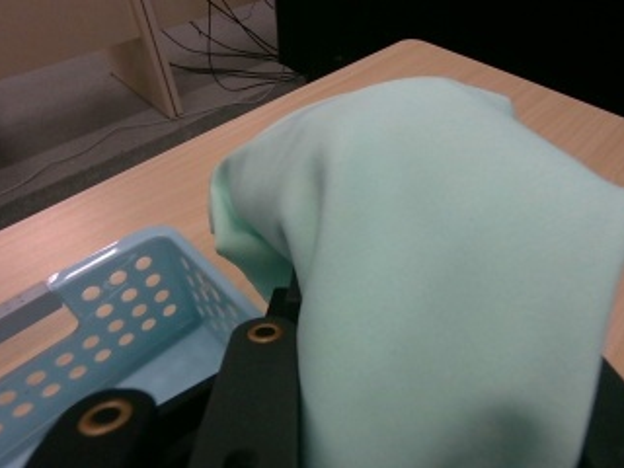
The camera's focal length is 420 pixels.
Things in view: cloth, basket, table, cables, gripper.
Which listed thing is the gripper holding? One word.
Cloth
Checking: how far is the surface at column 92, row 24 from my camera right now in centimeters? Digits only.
137.5
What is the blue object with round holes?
It is a plastic basket.
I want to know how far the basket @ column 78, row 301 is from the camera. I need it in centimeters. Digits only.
23.5
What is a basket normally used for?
Holding or storing things
